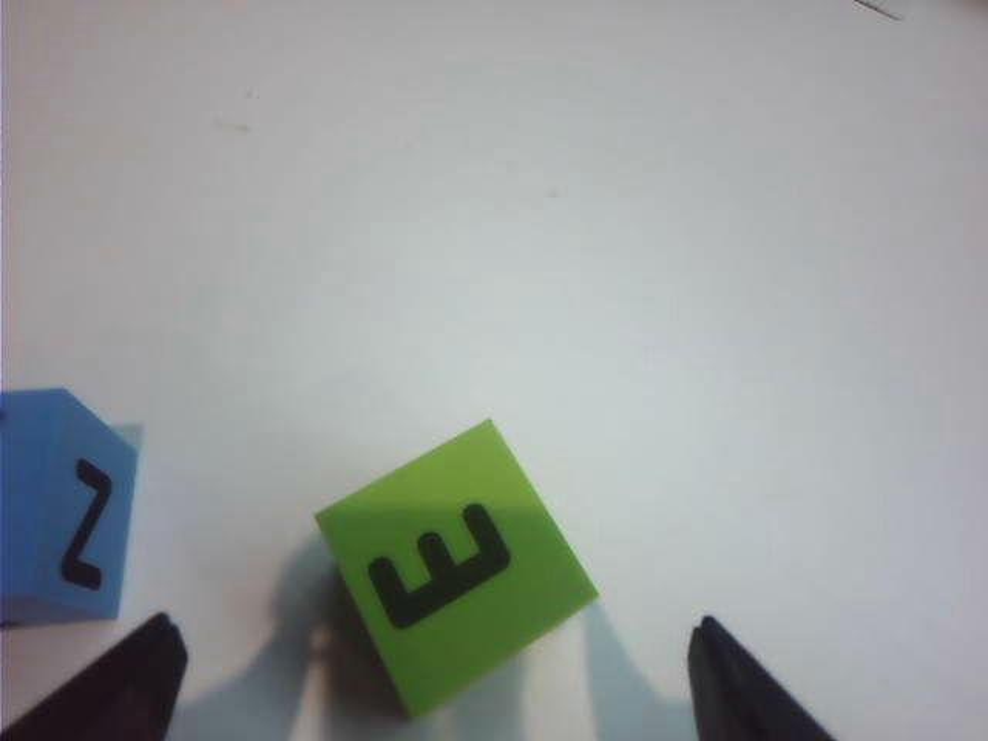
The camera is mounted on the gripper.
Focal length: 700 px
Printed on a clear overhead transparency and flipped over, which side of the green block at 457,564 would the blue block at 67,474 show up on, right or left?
right
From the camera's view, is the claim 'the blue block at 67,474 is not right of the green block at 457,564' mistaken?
no
